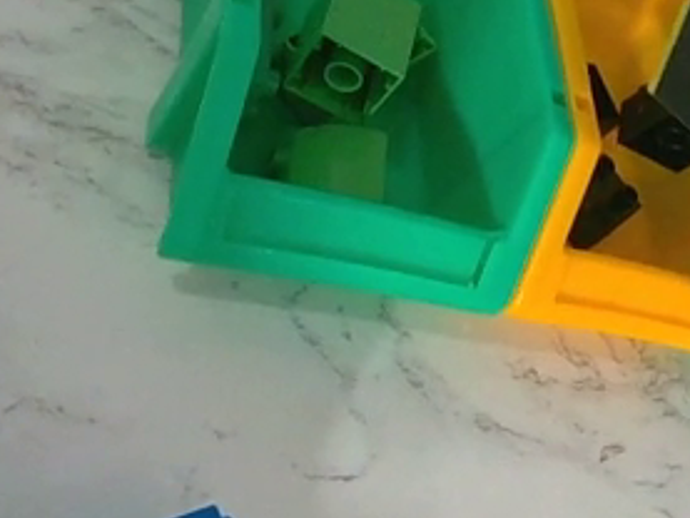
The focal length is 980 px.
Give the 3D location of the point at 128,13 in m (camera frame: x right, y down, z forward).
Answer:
(-0.076, -0.088, 0.354)

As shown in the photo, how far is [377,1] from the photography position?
0.332 meters

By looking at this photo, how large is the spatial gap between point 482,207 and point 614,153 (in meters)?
0.135

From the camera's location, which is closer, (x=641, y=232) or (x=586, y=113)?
(x=586, y=113)

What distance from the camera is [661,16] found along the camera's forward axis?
1.459 feet

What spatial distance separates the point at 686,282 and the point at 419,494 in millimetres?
131

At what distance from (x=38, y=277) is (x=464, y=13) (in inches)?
7.47

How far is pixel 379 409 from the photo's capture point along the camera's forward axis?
1.081 ft

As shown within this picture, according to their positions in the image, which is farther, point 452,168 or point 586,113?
point 452,168

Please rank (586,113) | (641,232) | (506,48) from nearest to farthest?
(586,113) → (506,48) → (641,232)

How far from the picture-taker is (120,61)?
344mm

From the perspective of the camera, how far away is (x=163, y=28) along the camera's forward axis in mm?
359

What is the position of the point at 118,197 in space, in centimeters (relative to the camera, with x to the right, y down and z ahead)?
(-7.2, -2.0, 31.9)

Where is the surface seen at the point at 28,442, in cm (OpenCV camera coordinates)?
(-8.5, 4.9, 27.3)

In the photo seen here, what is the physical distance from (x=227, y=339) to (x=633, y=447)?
169 millimetres

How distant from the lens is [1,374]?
278mm

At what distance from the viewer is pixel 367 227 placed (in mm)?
304

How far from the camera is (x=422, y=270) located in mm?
319

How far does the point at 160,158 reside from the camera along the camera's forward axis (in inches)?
13.13

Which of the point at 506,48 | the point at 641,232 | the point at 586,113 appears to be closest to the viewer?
the point at 586,113

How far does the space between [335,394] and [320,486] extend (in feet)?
0.104

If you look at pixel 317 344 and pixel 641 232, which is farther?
pixel 641 232

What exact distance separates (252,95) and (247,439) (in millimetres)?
115
